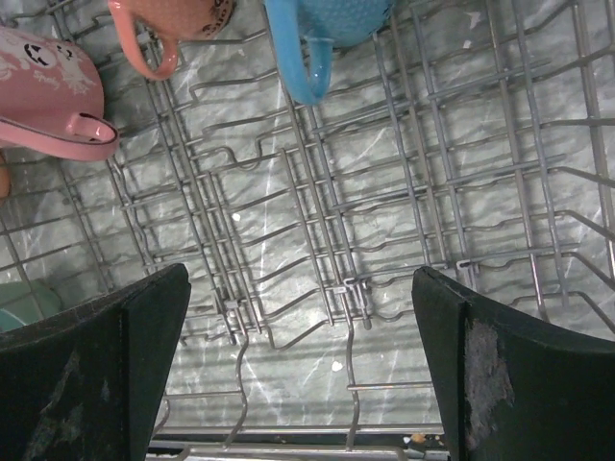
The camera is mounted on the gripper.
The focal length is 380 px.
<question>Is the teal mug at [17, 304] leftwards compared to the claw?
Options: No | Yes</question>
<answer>Yes</answer>
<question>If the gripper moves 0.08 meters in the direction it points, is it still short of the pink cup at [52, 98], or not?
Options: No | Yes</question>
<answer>Yes</answer>
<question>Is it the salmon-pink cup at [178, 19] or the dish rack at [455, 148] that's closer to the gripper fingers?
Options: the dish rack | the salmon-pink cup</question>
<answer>the dish rack</answer>
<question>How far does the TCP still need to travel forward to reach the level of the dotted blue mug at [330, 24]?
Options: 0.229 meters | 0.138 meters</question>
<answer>0.138 meters</answer>
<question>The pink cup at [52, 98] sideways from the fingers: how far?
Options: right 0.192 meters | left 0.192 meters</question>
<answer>left 0.192 meters</answer>
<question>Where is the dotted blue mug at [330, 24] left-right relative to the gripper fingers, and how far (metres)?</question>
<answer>Right 0.011 meters</answer>
